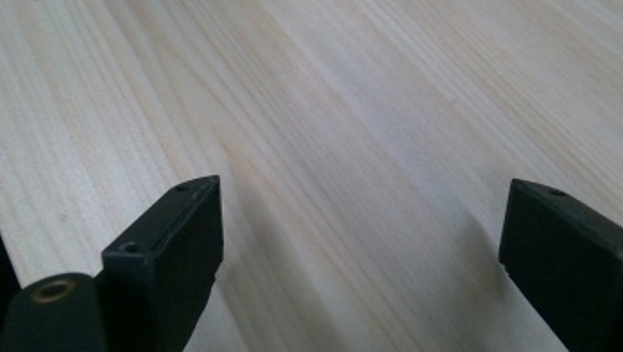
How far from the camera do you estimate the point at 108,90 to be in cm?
13.3

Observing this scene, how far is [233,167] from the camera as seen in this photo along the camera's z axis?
4.78 inches

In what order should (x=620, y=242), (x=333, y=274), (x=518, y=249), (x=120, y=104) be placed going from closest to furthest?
1. (x=620, y=242)
2. (x=518, y=249)
3. (x=333, y=274)
4. (x=120, y=104)

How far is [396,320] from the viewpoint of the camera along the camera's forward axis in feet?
0.344

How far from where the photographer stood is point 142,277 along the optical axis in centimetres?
6.2

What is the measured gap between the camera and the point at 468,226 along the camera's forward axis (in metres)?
0.113

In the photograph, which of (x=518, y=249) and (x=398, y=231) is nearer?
(x=518, y=249)

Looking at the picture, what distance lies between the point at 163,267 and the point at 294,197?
0.057 m

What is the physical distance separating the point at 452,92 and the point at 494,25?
0.034 meters

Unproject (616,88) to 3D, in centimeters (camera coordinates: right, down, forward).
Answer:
(10.4, -3.0, 12.7)

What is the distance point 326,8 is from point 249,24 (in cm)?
2.9

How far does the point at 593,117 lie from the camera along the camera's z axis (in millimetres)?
124

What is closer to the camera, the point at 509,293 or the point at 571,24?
the point at 509,293

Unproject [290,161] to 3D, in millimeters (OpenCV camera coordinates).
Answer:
(-6, -4, 121)

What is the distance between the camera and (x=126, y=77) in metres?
0.134

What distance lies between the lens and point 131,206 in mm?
118

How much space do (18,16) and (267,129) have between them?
106mm

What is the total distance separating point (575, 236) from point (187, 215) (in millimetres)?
72

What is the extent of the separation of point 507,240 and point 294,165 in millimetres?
63

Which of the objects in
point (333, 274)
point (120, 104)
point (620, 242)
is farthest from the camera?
point (120, 104)

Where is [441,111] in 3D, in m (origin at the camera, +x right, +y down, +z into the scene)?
(0.042, -0.021, 0.125)

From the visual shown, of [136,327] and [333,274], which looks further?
[333,274]

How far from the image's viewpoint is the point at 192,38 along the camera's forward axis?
0.139 meters
